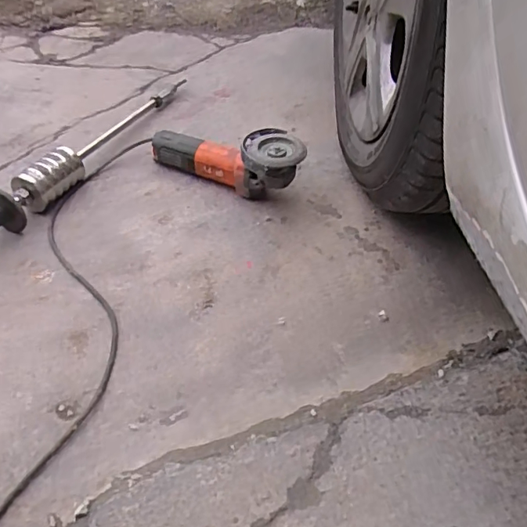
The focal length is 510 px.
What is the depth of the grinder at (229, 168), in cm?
84.5
